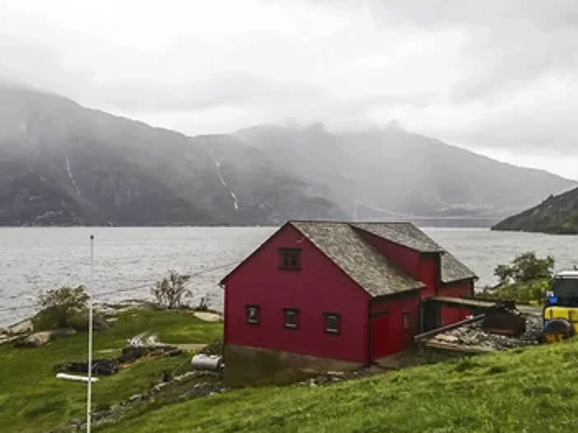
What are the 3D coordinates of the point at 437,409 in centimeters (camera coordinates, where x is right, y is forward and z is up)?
(434, 1840, -565)

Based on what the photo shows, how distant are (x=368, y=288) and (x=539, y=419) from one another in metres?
22.9

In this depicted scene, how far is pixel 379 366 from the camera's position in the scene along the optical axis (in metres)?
38.0

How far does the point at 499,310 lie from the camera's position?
41223 millimetres

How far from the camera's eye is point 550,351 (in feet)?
86.7

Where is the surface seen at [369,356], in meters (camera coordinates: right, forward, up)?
(4.92, 38.28, -8.54)

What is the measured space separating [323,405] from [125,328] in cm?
5930

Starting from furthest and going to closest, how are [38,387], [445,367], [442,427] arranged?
1. [38,387]
2. [445,367]
3. [442,427]

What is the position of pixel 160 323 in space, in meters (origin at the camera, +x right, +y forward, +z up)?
(-16.29, 80.00, -13.62)

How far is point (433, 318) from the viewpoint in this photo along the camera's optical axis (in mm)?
44446

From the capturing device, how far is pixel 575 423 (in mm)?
14720

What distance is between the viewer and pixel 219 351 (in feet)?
166

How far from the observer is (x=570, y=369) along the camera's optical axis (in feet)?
70.3

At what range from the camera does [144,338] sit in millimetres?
69992

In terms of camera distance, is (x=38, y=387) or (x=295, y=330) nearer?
(x=295, y=330)

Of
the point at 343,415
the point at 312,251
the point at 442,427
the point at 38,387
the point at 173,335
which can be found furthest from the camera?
the point at 173,335

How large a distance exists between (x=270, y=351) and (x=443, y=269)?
16.5 metres

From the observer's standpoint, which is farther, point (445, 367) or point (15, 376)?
point (15, 376)

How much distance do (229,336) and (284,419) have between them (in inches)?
877

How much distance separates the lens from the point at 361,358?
3832cm

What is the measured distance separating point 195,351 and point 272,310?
1719 cm

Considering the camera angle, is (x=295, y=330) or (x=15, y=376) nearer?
(x=295, y=330)

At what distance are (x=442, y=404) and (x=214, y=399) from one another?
18.0 metres
